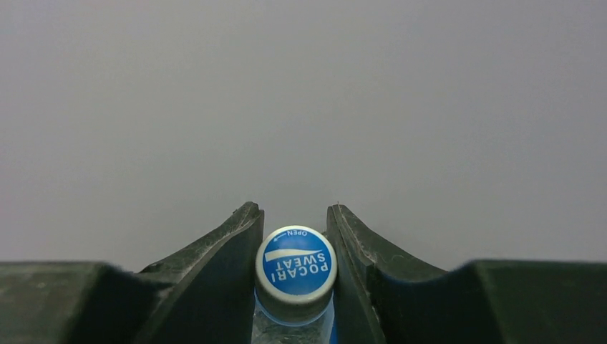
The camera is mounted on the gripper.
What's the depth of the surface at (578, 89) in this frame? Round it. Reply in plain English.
Estimated at 29 cm.
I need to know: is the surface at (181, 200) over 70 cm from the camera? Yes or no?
no
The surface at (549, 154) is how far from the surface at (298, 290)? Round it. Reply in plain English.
They're about 34 cm apart.
